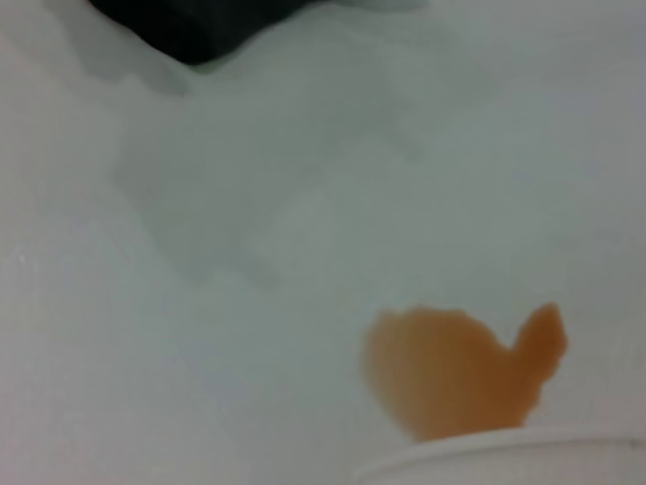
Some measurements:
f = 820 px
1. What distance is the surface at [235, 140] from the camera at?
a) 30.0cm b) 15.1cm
a
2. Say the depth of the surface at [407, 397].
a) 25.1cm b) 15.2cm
a
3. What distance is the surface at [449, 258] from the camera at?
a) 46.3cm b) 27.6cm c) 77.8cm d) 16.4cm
b
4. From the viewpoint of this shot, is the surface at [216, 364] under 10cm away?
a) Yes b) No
b
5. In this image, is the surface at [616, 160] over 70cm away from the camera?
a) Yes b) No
b
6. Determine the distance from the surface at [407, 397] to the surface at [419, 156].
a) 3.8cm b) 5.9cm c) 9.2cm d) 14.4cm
c
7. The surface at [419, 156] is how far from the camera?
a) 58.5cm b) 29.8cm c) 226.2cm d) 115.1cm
b
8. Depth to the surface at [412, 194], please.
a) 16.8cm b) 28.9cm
b
